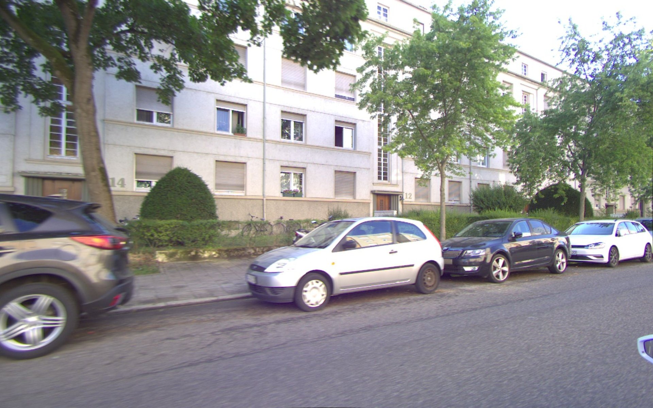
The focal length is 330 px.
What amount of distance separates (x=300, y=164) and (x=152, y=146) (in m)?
7.66

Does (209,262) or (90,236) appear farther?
(209,262)

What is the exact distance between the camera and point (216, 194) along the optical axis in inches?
679

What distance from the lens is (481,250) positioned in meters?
7.49

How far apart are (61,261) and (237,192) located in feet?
47.4

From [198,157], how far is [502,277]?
47.0 feet

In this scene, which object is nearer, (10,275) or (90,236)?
(10,275)

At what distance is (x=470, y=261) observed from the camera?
7.34m

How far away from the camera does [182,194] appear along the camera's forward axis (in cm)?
1122

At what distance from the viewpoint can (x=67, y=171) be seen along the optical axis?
46.0ft

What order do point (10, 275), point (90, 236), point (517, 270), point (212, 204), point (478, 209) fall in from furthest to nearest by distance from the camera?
point (478, 209) → point (212, 204) → point (517, 270) → point (90, 236) → point (10, 275)

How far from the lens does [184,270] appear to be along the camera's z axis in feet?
29.2

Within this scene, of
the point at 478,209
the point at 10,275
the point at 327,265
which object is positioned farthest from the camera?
the point at 478,209

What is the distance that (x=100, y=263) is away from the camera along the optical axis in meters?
3.77

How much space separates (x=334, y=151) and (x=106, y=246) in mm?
17478

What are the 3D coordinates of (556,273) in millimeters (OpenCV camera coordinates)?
(6047, 1718, 8892)

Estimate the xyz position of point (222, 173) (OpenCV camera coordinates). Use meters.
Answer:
(-5.55, -1.62, 17.38)

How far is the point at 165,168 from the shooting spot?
1598 cm

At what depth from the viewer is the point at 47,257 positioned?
3.49 meters

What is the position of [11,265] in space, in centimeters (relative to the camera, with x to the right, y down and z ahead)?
(-314, 56, 331)

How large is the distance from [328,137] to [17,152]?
14468 mm

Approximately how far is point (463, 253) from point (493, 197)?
1612 cm

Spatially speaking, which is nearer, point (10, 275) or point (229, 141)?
point (10, 275)
